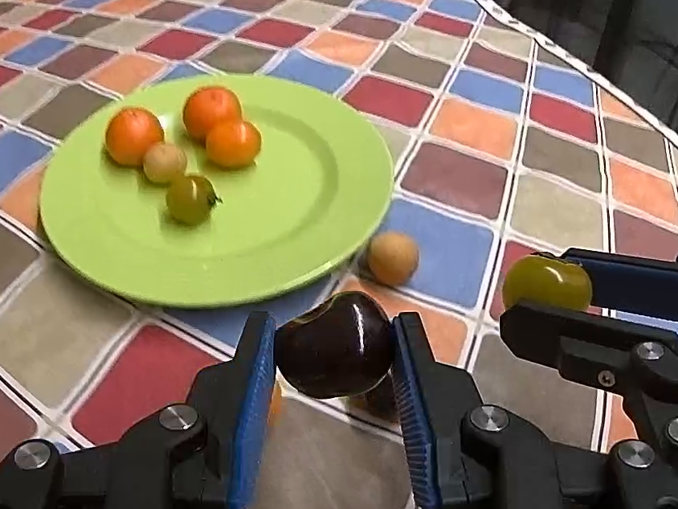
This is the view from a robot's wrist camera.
Of the green tomato at <188, 199> or the tan fruit at <392, 258>, which one would someone be wrong to call the one on the left in this photo?

the tan fruit

Printed on a clear overhead transparency and flipped over, which side of the dark purple plum at <333, 356> would the green tomato at <188, 199> show up on, left or right?

right

Were the two exactly the same model, which would appear tinier in this gripper's view, the dark purple plum at <333, 356> or the green tomato at <188, 199>?

the green tomato

If a grayscale depth render shows close things white and distant things black, which would be blacker, the tan fruit at <392, 258> or the dark purple plum at <333, 356>?

the tan fruit

